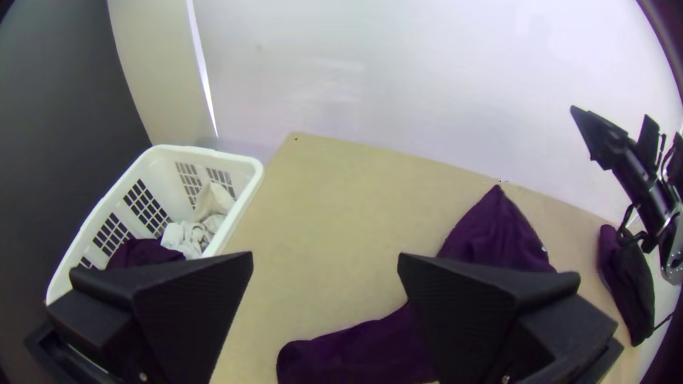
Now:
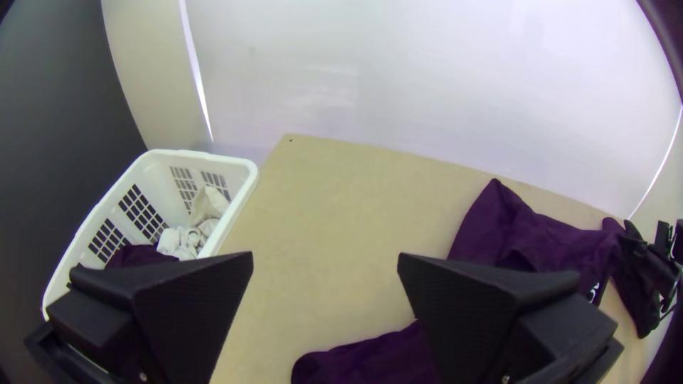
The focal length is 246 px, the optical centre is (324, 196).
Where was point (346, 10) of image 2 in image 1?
[351, 12]
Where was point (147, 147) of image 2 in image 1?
[152, 142]
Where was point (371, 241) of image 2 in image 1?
[369, 240]
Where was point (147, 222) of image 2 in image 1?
[151, 216]
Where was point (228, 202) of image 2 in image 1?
[233, 199]
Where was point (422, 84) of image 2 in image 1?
[425, 87]
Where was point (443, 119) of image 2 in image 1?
[445, 121]
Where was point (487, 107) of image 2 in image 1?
[489, 111]
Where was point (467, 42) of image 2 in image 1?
[471, 47]
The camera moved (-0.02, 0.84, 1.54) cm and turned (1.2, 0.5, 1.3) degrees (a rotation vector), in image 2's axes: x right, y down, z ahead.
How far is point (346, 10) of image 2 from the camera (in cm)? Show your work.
Match in image 1: (351, 12)
Lens distortion: too large to triangulate
Estimated depth: about 42.5 cm
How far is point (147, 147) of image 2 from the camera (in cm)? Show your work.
Match in image 1: (152, 142)
Lens distortion: too large to triangulate
Estimated depth: about 105.7 cm
